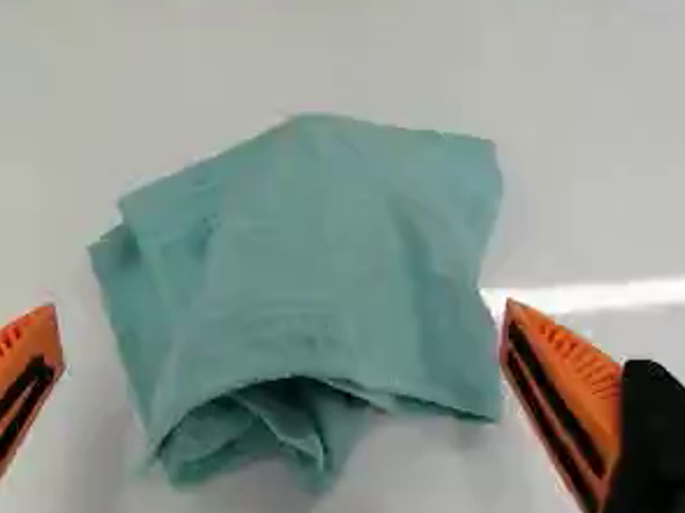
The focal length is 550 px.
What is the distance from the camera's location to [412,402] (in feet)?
0.866

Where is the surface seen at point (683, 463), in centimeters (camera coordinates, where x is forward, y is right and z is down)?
(11.9, 6.5, 3.9)

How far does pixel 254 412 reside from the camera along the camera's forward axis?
220 millimetres

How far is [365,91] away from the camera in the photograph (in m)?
0.375

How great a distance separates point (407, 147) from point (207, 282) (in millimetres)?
141

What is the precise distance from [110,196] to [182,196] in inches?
2.32

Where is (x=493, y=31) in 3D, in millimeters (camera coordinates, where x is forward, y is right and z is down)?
(422, 112, -171)

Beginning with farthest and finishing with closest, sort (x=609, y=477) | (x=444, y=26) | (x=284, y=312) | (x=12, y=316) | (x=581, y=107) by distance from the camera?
(x=444, y=26) > (x=581, y=107) > (x=12, y=316) > (x=284, y=312) > (x=609, y=477)

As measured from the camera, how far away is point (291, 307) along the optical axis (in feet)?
0.736

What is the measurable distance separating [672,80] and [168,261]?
14.49 inches

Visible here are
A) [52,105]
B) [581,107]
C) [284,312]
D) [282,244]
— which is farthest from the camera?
[581,107]

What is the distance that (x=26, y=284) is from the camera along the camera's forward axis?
0.277m

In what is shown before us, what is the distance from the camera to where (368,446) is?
25.5 centimetres

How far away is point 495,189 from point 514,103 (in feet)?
0.325

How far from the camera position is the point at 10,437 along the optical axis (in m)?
0.147

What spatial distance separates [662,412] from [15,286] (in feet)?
0.921

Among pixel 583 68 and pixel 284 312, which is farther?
pixel 583 68

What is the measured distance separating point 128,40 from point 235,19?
0.083m

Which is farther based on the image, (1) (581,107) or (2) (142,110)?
(1) (581,107)

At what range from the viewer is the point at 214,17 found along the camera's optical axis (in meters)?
0.409

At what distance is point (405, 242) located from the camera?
264mm

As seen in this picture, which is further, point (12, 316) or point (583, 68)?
point (583, 68)

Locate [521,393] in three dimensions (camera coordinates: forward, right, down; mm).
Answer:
(178, 52, 40)
